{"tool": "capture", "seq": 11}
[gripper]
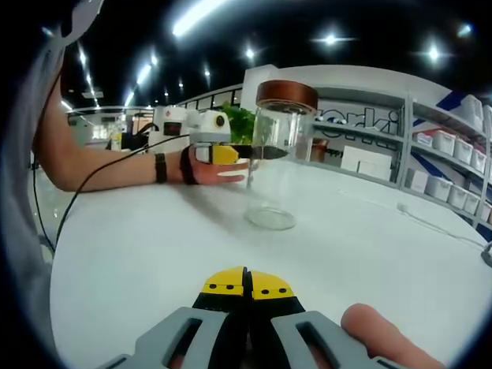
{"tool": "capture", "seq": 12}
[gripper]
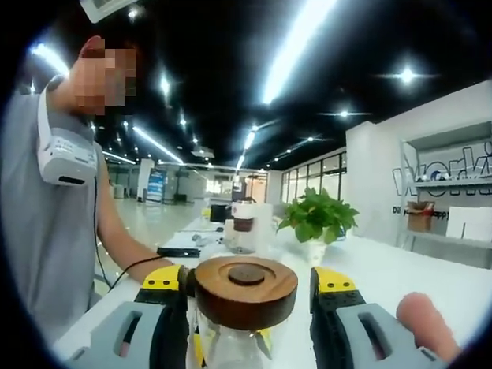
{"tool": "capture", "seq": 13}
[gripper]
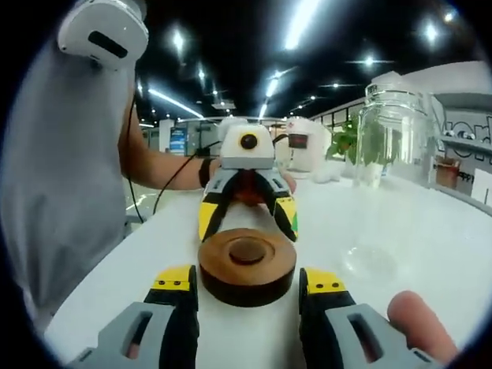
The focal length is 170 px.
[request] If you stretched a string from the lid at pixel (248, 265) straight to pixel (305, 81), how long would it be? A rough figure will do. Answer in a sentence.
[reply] The distance separating the lid at pixel (248, 265) and pixel (305, 81) is roughly 4462 millimeters.
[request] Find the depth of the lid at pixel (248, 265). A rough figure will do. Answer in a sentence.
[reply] From where the picture was taken, the lid at pixel (248, 265) is about 108 millimeters away.
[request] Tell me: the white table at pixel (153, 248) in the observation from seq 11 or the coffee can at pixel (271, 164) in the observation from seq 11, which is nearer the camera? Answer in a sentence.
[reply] Of the white table at pixel (153, 248) in the observation from seq 11 and the coffee can at pixel (271, 164) in the observation from seq 11, the shallower in depth is the white table.
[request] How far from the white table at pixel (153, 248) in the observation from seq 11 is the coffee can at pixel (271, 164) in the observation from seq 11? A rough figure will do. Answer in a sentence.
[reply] A straight line from the coffee can at pixel (271, 164) in the observation from seq 11 to the white table at pixel (153, 248) in the observation from seq 11 would be 149 millimeters long.
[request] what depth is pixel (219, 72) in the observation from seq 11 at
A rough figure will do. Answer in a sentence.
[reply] The depth of pixel (219, 72) in the observation from seq 11 is 3624 millimeters.
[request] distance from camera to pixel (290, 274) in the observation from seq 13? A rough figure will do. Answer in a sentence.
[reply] The camera is separated from pixel (290, 274) in the observation from seq 13 by 103 millimeters.
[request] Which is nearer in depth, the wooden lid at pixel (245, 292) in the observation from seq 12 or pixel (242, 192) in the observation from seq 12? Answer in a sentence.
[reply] Between the wooden lid at pixel (245, 292) in the observation from seq 12 and pixel (242, 192) in the observation from seq 12, the lens is nearest to the wooden lid at pixel (245, 292) in the observation from seq 12.
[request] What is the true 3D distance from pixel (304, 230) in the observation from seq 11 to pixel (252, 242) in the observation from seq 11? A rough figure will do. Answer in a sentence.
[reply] The direct distance between pixel (304, 230) in the observation from seq 11 and pixel (252, 242) in the observation from seq 11 works out to 77 millimeters.
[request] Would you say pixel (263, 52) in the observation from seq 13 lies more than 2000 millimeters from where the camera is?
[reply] yes
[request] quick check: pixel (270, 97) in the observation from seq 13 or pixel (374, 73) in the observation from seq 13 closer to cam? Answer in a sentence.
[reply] For pixel (270, 97) in the observation from seq 13 versus pixel (374, 73) in the observation from seq 13, closer to the camera is pixel (374, 73) in the observation from seq 13.
